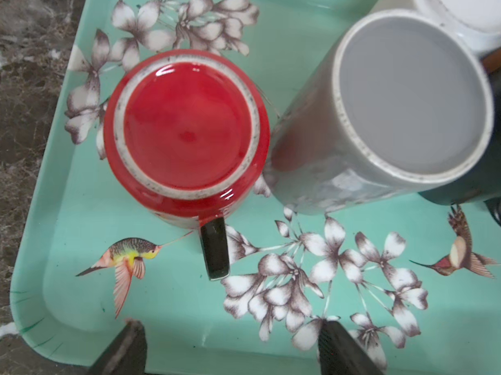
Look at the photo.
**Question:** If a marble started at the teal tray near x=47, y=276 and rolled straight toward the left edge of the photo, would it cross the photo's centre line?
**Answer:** no

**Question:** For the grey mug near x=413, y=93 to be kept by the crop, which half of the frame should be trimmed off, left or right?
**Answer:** left

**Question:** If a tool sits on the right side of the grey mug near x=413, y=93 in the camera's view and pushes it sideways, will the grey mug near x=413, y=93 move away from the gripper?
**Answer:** no

